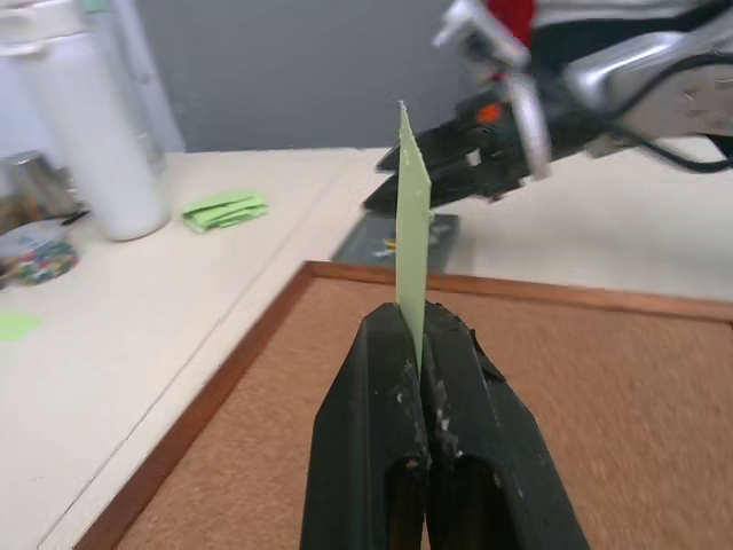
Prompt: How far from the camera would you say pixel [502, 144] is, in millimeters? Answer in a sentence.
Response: From the viewpoint of this photo, pixel [502, 144] is 263 millimeters away.

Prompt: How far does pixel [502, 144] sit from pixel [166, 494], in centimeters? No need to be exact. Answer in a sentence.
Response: The segment joining pixel [166, 494] and pixel [502, 144] has a length of 26 centimeters.

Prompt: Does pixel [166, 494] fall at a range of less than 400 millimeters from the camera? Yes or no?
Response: Yes.

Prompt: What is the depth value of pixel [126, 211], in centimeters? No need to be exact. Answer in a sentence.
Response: The estimated depth of pixel [126, 211] from the camera is 47 centimeters.

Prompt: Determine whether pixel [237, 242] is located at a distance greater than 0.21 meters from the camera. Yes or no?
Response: Yes.

